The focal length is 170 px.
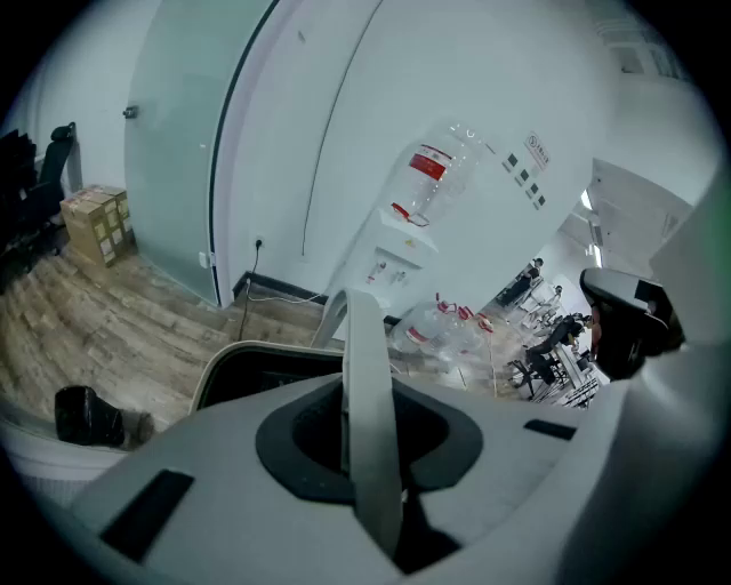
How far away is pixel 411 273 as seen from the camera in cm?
77.3

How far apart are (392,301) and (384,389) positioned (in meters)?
0.833

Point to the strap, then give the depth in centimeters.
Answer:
(369, 399), 8.3 centimeters

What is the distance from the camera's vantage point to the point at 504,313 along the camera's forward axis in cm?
323.0

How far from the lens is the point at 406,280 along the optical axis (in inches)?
31.73

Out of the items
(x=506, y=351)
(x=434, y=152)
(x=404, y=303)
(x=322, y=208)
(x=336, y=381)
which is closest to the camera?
(x=336, y=381)

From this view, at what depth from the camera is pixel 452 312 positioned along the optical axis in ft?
3.844

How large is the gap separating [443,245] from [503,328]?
2947 mm

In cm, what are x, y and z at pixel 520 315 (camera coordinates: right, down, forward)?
(376.6, 61.3, 334.6)

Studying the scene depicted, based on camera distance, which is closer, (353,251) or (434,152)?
(434,152)

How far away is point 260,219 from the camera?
2.687 feet

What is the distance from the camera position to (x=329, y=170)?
0.700 meters

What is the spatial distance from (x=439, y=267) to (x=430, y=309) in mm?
292

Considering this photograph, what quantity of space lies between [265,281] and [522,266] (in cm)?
199.7

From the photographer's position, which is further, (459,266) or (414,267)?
(459,266)

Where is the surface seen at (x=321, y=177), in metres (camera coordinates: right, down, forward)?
(-0.208, -0.537, 0.718)

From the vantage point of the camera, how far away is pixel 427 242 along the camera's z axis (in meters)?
0.686

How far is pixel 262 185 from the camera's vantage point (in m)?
0.704
